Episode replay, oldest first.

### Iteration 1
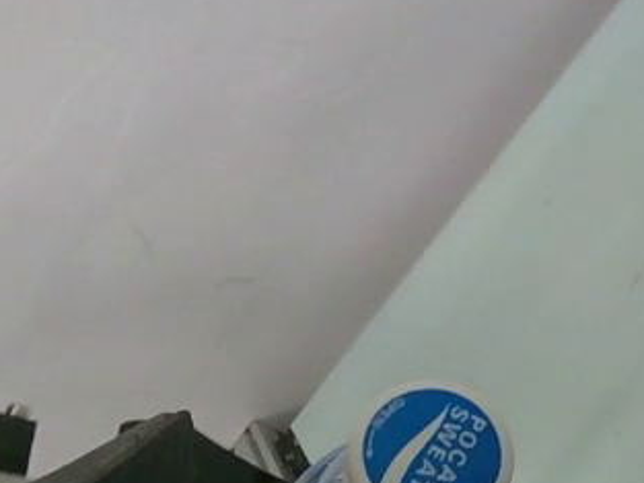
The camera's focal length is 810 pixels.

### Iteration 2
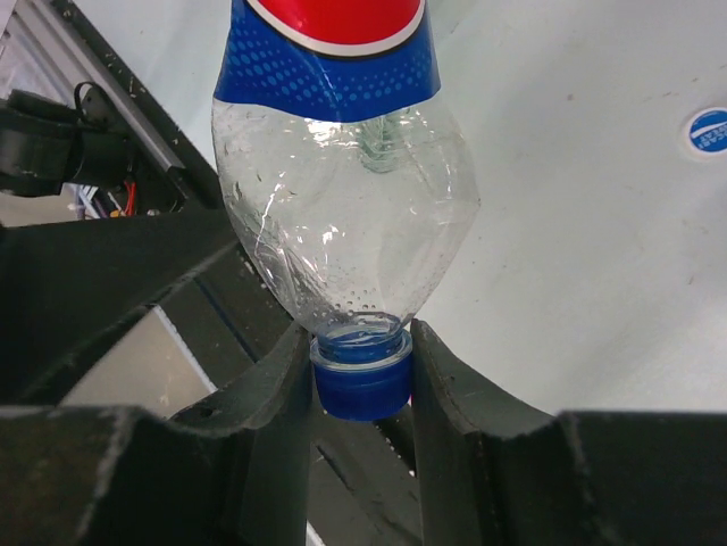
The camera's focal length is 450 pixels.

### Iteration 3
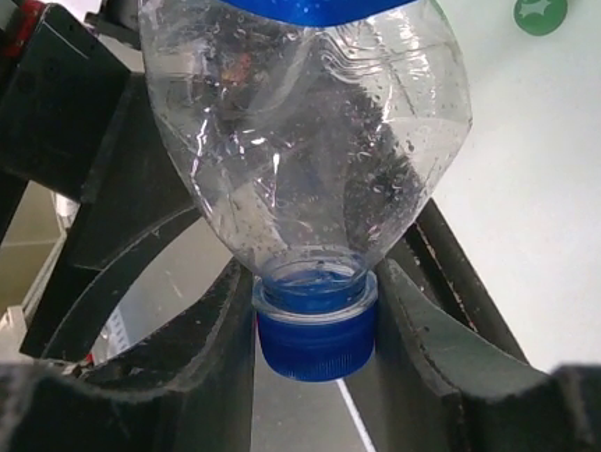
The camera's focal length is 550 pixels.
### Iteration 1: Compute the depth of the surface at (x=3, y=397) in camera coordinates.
roughly 78.4 cm

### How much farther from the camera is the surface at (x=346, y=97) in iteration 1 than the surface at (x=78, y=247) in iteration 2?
63.8 cm

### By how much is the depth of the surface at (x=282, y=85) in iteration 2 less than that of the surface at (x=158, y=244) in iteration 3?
8.4 cm

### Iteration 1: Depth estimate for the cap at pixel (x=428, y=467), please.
roughly 15.7 cm

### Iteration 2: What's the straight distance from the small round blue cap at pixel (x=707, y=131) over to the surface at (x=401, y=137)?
roughly 26.4 cm

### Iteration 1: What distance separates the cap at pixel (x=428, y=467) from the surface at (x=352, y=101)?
roughly 65.1 cm

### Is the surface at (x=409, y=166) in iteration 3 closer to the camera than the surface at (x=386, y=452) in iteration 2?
yes

